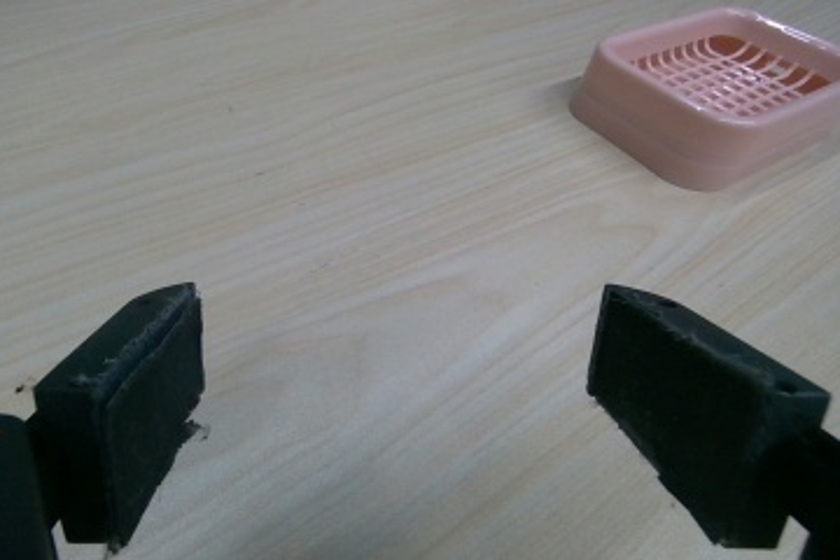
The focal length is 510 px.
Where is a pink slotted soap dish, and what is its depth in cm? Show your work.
Position in the image: (715, 92)
Edges: (596, 49), (816, 140)
Size in the image = √((816 − 596)² + (140 − 49)²) = 238 px
Actual size ≈ 11.4 cm
Distance from the camera = focal length × actual size / size in the image = 510 × 11.4 / 238 = 24.4 cm
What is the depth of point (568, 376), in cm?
16.2
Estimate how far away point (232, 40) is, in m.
0.289
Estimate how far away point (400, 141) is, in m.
0.237
